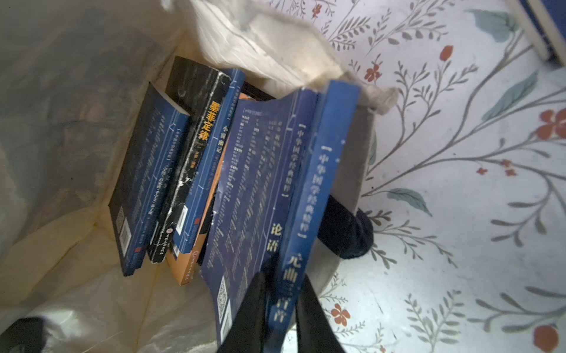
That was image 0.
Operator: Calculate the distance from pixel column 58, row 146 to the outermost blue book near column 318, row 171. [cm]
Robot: 27.7
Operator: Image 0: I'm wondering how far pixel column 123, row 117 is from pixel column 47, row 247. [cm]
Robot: 16.1
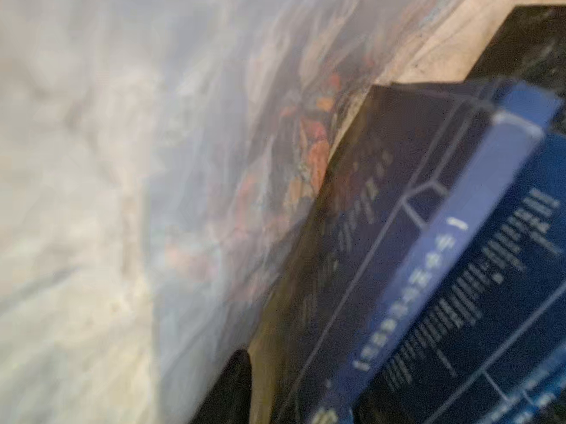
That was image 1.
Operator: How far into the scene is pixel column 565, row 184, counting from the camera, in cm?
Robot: 9.0
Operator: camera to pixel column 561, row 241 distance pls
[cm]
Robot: 8.8
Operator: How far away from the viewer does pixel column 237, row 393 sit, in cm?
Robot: 7.7
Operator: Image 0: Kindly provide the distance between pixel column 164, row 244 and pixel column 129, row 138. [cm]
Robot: 15.7
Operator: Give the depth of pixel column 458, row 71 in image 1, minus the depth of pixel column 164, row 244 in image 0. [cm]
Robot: -7.6
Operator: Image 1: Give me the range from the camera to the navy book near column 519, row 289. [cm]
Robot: 9.4
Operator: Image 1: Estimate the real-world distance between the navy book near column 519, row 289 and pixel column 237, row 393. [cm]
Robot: 9.5
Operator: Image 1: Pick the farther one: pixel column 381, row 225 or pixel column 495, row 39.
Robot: pixel column 495, row 39
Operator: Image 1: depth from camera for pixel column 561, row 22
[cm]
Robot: 11.6
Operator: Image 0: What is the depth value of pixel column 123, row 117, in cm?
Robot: 25.9
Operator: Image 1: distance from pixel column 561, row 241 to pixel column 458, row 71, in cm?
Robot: 9.9
